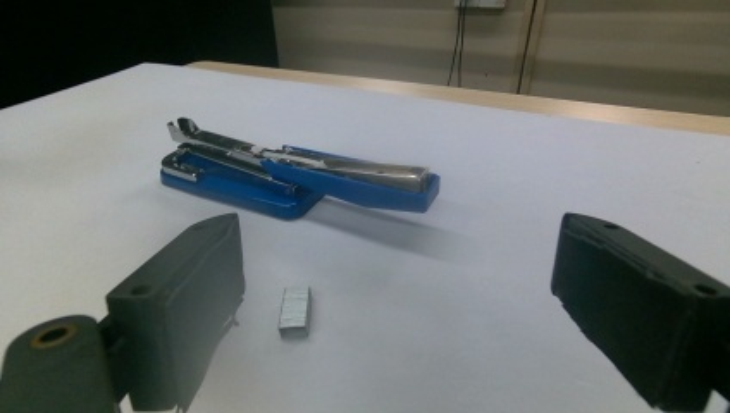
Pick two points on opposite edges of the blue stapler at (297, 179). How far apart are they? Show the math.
True size: about 4.4 cm
Edges: (290, 218), (304, 151)
Size in pixels = sqrt((304 - 290)^2 + (218 - 151)^2) = 68 px
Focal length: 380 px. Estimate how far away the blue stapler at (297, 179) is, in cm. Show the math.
Depth = focal length * true size / size in pixels = 380 * 4.4 / 68 = 24.6 cm
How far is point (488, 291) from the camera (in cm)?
18.5
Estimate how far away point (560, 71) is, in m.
1.296
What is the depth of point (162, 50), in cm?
96.5
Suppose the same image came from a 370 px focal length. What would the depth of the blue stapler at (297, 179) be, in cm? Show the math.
Depth = focal length * true size / size in pixels = 370 * 4.4 / 68 = 23.9 cm
